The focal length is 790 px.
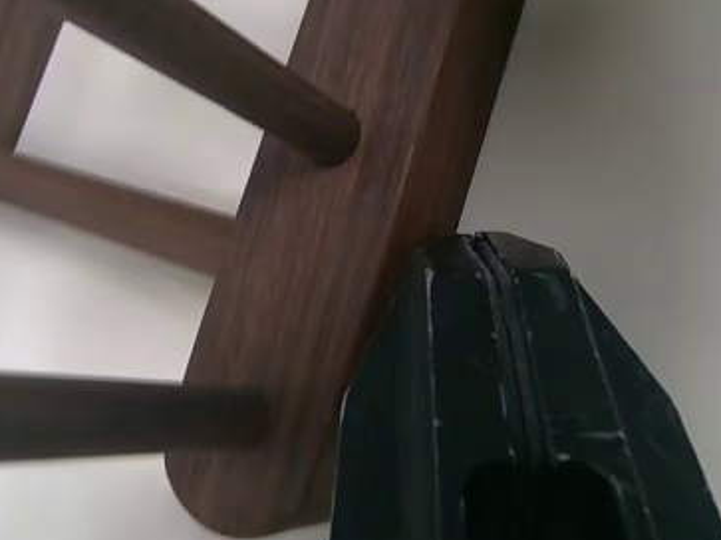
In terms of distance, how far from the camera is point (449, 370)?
0.071 metres

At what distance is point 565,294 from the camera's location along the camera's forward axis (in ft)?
0.273

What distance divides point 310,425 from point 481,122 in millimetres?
46

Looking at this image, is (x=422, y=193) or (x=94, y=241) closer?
(x=422, y=193)

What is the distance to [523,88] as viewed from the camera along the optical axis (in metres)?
0.106

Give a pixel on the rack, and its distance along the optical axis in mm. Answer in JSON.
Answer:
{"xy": [392, 48], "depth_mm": 96}

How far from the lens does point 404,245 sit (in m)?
0.096

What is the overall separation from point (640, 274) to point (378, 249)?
0.031 meters

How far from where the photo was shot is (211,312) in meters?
0.102

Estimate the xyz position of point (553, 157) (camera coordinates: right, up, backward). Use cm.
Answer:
(2.5, 1.5, -10.1)

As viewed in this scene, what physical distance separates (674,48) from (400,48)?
0.115ft

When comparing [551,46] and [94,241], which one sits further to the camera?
[94,241]

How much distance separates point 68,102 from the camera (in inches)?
6.08

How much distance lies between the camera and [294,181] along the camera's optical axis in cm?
9.9

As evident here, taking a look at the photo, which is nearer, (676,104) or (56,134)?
(676,104)

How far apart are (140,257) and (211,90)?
6.7 cm

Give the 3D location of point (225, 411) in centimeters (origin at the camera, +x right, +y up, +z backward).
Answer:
(-1.5, -1.6, -9.0)

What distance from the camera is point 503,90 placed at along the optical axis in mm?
107
